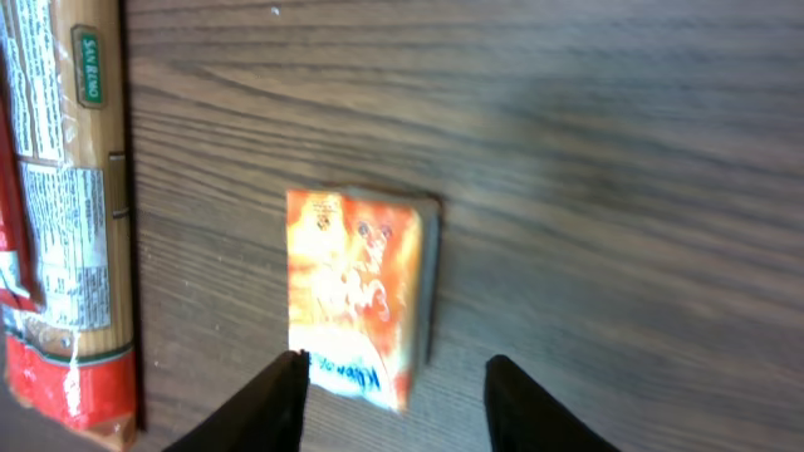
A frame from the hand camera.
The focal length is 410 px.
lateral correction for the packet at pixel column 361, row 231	left
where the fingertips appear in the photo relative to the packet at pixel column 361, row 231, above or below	below
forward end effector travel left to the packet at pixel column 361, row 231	0.050 metres
